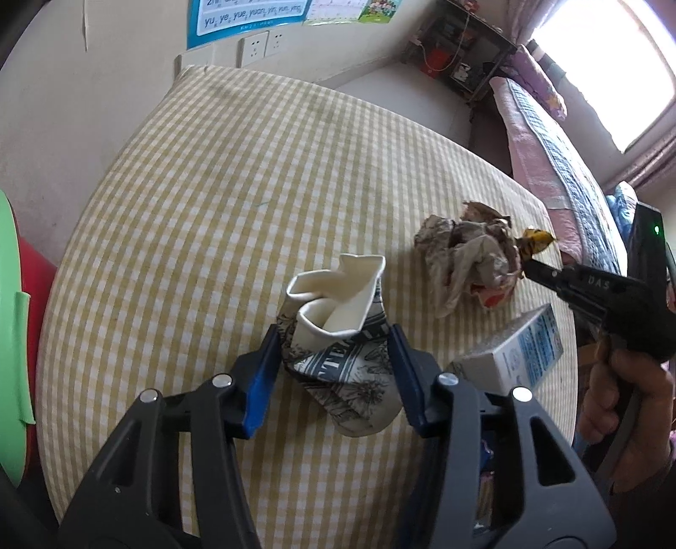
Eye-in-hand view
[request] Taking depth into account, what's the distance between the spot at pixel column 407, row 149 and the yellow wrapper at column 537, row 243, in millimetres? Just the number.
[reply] 157
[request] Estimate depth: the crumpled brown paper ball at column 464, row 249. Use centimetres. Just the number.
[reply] 13.3
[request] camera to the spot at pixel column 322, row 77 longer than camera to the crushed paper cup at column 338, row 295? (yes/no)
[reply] yes
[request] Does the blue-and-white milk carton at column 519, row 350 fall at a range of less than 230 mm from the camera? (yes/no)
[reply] yes
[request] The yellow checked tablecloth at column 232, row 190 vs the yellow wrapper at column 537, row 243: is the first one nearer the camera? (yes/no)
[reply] yes
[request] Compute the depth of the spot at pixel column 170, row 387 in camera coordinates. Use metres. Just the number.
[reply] 0.100
